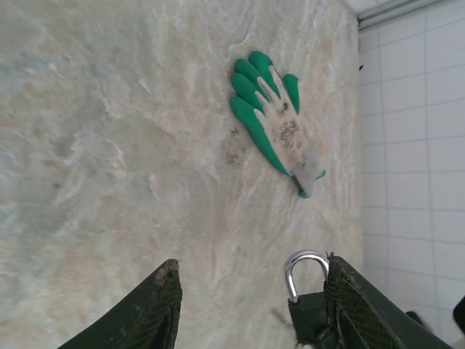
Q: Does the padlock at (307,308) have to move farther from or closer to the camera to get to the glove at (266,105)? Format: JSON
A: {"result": "farther"}
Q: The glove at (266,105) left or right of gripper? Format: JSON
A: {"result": "right"}
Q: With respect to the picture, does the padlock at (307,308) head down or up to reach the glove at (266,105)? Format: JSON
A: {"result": "up"}
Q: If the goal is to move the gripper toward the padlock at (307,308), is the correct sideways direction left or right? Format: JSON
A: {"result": "right"}
